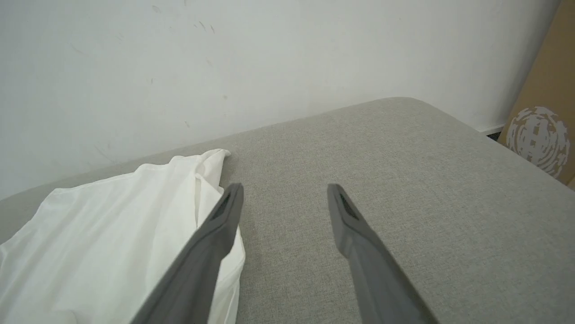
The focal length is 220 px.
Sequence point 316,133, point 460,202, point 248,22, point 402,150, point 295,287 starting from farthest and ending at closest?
point 248,22 → point 316,133 → point 402,150 → point 460,202 → point 295,287

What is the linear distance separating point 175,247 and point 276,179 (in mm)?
152

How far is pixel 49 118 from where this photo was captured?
0.536m

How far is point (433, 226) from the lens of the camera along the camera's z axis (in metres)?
0.232

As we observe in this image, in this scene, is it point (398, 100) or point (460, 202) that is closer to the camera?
point (460, 202)

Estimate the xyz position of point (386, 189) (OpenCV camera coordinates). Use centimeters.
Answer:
(12.7, 3.7, 27.9)

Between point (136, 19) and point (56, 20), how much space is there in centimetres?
16.1

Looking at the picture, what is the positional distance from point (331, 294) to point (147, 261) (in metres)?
0.205

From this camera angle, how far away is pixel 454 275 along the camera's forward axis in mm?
194

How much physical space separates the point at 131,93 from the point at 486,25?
3.098 ft

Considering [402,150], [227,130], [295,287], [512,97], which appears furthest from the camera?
[512,97]

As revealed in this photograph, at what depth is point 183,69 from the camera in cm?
52.2

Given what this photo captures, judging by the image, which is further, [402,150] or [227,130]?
[227,130]

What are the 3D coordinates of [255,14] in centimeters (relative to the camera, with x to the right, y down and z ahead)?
(-6.5, -31.8, 47.8)

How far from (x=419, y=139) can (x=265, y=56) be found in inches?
15.19

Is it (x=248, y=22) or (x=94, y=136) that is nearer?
(x=248, y=22)

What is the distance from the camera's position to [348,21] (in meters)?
0.516

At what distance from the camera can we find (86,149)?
0.602 m

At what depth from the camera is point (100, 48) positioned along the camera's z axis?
46.8cm

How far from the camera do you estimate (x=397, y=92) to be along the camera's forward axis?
647mm

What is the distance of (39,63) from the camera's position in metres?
0.462

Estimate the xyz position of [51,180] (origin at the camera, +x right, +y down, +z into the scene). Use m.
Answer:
(-0.706, 0.059, 0.640)

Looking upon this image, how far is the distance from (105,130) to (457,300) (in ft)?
2.513
